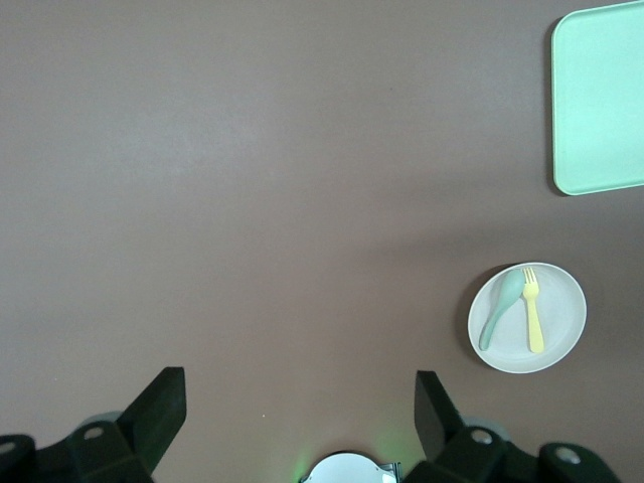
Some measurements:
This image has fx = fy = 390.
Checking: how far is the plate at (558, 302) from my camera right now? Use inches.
25.9 inches
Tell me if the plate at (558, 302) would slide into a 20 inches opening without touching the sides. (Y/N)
Y
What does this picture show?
A robot gripper is above a plain brownish-grey surface with a mint green tray and a white plate holding a yellow fork and a teal spoon.
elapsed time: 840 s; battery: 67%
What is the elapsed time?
The elapsed time is 840 seconds.
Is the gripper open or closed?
It is open.
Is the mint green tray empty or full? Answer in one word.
Empty
